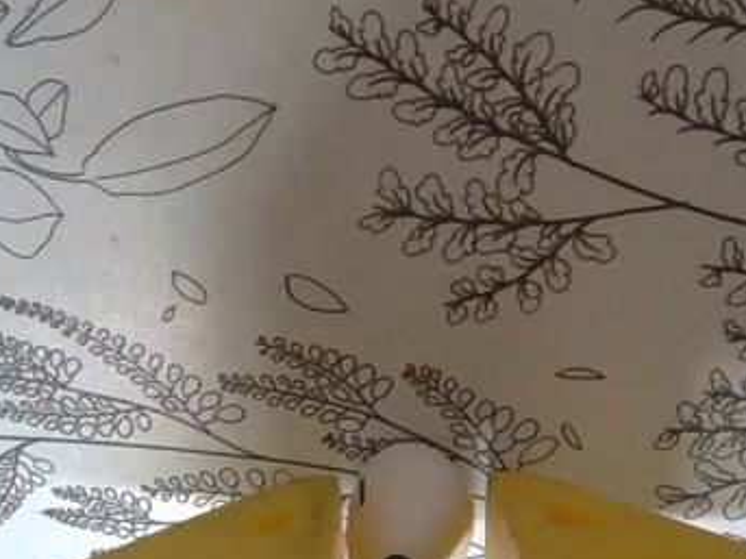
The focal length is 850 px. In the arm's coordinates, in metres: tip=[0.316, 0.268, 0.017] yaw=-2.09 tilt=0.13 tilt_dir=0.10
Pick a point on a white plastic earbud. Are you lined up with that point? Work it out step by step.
White plastic earbud: pixel (409, 505)
Spot straight below the gripper: (415, 512)
Error right in the picture ≈ 0.000 m
Error up in the picture ≈ 0.002 m
Picture right, in the arm's axes = (cos(yaw), sin(yaw)) = (cos(-2.09), sin(-2.09)) = (-0.496, -0.868)
Picture up, in the arm's axes = (-sin(yaw), cos(yaw)) = (0.868, -0.496)
Move = error right × picture right + error up × picture up = 0.000 × (-0.496, -0.868) + 0.002 × (0.868, -0.496) = (0.002, -0.001) m
Target = tip + move = (0.316, 0.268) + (0.002, -0.001) = (0.318, 0.267) m
Length of the move = √(0.002² + (-0.001)²) = 0.002 m
Lined up (within 0.02 m)? 0.002 < 0.02, so yes
